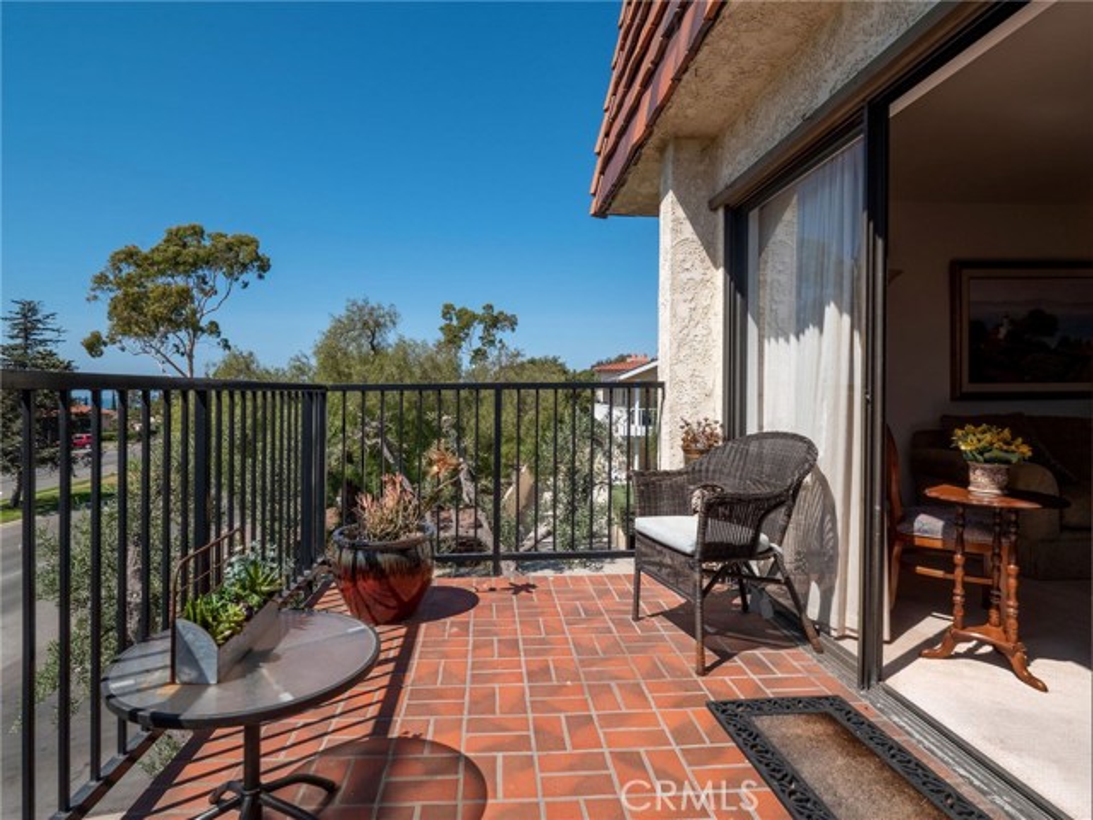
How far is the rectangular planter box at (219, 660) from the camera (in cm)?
122.9
